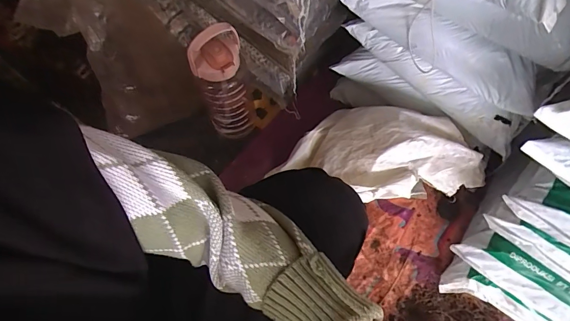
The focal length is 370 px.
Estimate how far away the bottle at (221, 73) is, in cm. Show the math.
Endpoints: (213, 24), (232, 139)
Actual size ≈ 24.3 cm
Size in pixels = √((232 - 213)² + (139 - 24)²) = 117 px
Distance = focal length · actual size / size in pixels = 370 · 24.3 / 117 = 76.8 cm
